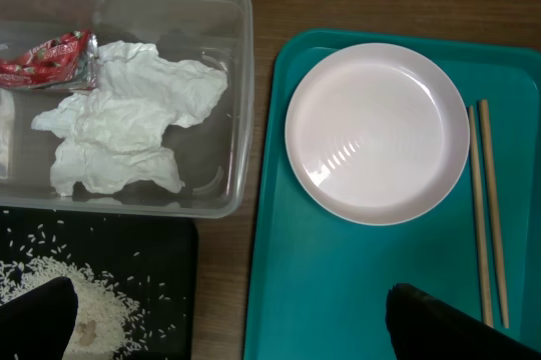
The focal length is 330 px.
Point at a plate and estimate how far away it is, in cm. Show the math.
Pixel: (378, 139)
Endpoints: (286, 134), (468, 134)
Size in the image = 468 − 286 = 182 px
Physical size ≈ 18.7 cm
Distance = focal length × physical size ÷ size in the image = 330 × 18.7 ÷ 182 = 33.9 cm
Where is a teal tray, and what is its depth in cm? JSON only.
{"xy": [331, 261], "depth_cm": 34.7}
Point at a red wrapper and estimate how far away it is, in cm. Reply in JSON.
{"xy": [55, 66], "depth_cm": 31.7}
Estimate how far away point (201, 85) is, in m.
0.333
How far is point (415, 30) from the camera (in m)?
0.355
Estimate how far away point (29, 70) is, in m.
0.320
